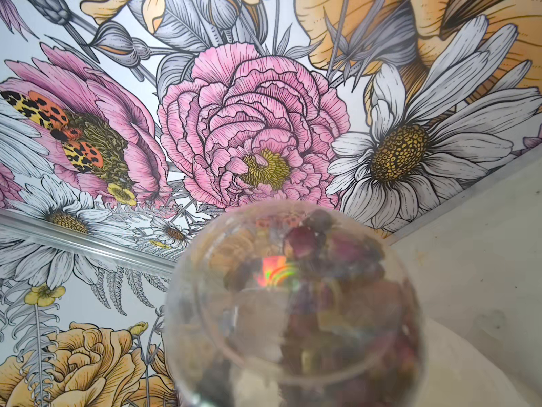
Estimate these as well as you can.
Let me know the depth of point (246, 72).
=> I'd say 31.3 cm.
Range to point (425, 234)?
=> That's 39.5 cm.
which is deeper point (105, 310) or point (457, 99)
=> Point (105, 310) is further away.
Checking: how far is point (425, 234) from point (371, 165)?
=> Straight line: 15.6 cm.
Checking: how far is point (245, 130) from my camera right now?
=> Looks like 37.2 cm.
